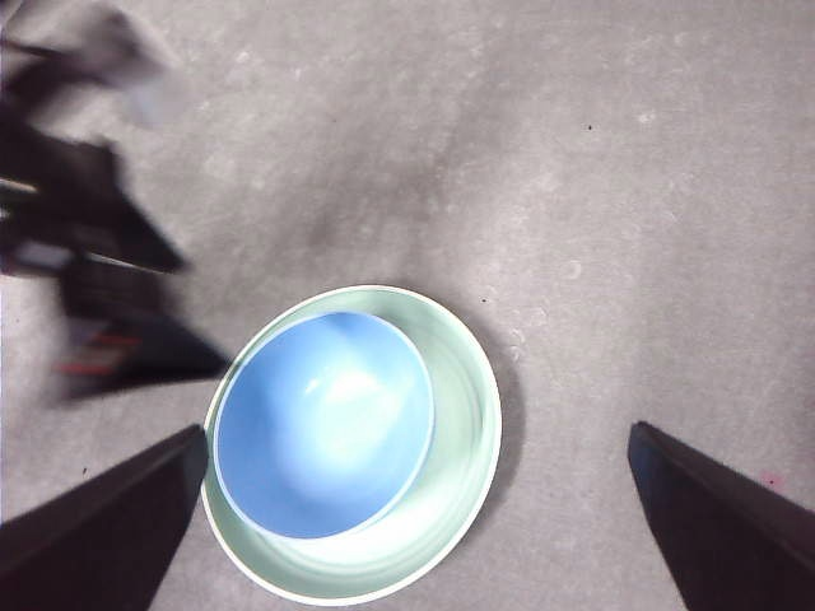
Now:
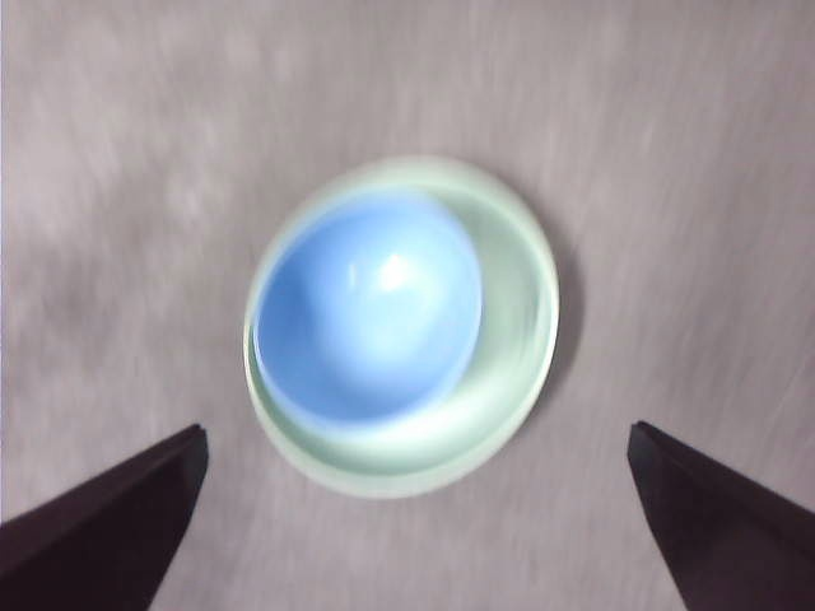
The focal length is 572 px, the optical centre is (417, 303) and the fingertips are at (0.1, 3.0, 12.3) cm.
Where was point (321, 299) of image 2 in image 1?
[279, 411]
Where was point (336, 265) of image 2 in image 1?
[295, 376]
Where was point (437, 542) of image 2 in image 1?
out of view
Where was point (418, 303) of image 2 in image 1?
[373, 413]
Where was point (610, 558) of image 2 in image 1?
out of view
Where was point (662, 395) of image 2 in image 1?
[598, 505]
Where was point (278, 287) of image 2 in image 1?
[239, 397]
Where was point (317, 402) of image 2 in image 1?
[271, 513]
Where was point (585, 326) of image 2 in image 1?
[525, 437]
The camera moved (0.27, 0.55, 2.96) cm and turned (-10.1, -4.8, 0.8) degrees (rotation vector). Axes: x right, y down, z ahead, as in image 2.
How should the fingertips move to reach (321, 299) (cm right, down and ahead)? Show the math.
Match in image 1: (279, 411)
Lens distortion: small
Corrected for the turn = (279, 411) rotated by (10.1, 4.8, -0.8) degrees = (332, 309)
Shift in x = 332 - 321 = 11 px
Pixels from centre = 332 - 417 = -85 px
Depth = (focal length * move right - pixels from centre * move ahead) / shift = (572 * 0.27 - (-85) * 2.96) / 11 = (154.44 - (-251.6)) / 11 = 406.04 / 11 = 36.9 cm
Right of the camera = (x - centre x) * depth / focal length = (321 - 417) * 36.9 / 572 = -6.2 cm
Down from the camera = (y - centre y) * depth / focal length = (299 - 303) * 36.9 / 572 = -0.3 cm
Offset = (right, down, depth) - fingertips = (-6.2, -0.3, 36.9) - (0.1, 3.0, 12.3) = (-6.3, -3.3, 24.6) cm
Is that point where the fingertips would close? no
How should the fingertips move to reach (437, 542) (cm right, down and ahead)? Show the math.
Match in image 1: out of view, so can't triangulate
Estimated depth ~ 31.8 cm
Right of the camera = (x - centre x) * depth / focal length = (437 - 417) * 31.8 / 572 = 1.1 cm
Down from the camera = (y - centre y) * depth / focal length = (542 - 303) * 31.8 / 572 = 13.3 cm
Offset = (right, down, depth) - fingertips = (1.1, 13.3, 31.8) - (0.1, 3.0, 12.3) = (1.0, 10.3, 19.5) cm
Is that point where the fingertips would close? no
